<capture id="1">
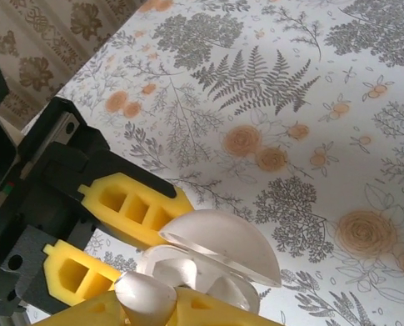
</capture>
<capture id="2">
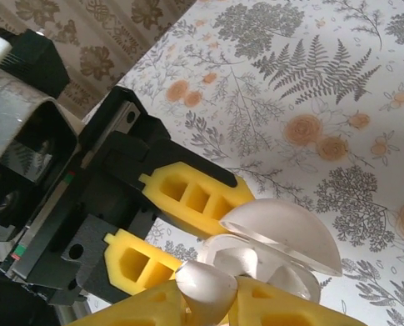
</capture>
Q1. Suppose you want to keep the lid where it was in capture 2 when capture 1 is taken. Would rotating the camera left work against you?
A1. no

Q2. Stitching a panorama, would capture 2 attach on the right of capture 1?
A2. no

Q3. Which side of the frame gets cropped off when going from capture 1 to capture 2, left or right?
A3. right

